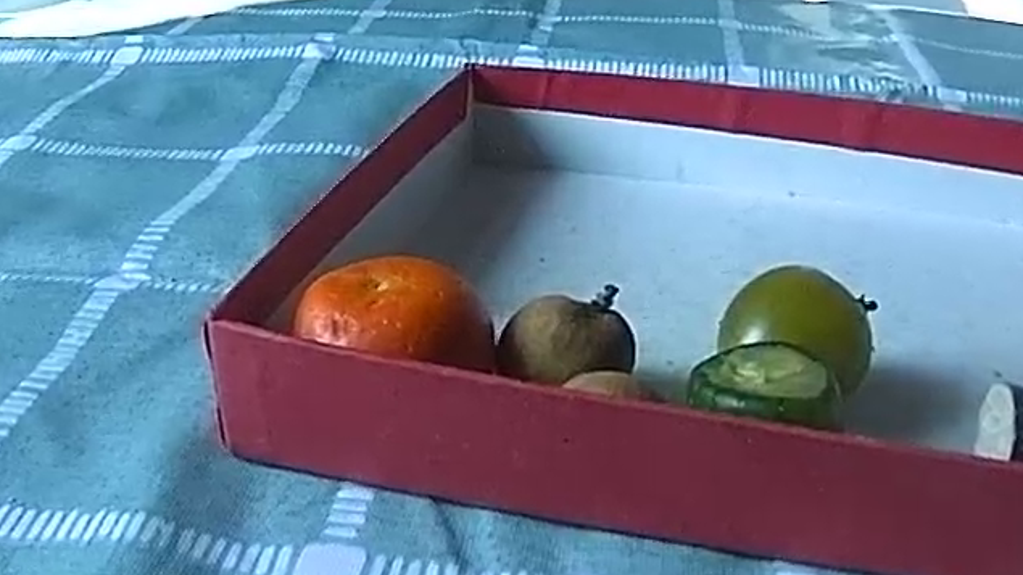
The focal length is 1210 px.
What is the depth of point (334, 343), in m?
0.233
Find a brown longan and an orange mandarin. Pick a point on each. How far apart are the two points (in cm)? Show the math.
Brown longan: pixel (563, 339), depth: about 25.2 cm
Orange mandarin: pixel (393, 311), depth: about 24.7 cm
Gap across the image: about 3.6 cm
Depth gap = 25.2 - 24.7 = 0.5 cm
Total distance = sqrt(gap across the image^2 + depth gap^2) = sqrt(3.6^2 + 0.5^2) = 3.6 cm
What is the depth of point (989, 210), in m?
0.352
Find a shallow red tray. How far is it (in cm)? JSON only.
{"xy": [809, 504], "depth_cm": 21.3}
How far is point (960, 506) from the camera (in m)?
0.202
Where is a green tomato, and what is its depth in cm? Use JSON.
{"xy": [796, 322], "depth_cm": 25.0}
